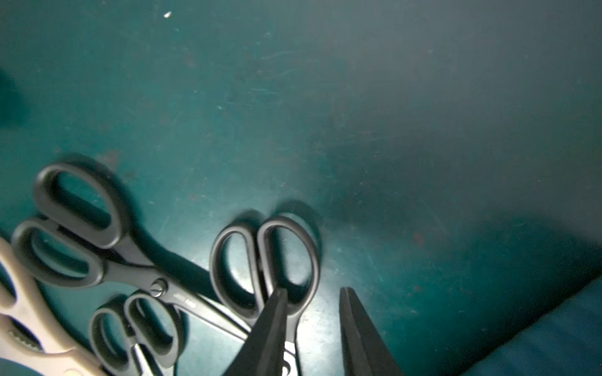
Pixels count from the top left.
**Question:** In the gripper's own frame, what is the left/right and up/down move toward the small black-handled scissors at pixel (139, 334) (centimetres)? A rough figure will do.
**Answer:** left: 11 cm, down: 6 cm

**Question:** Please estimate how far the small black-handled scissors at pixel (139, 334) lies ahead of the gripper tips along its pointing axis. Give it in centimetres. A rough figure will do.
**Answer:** roughly 2 cm

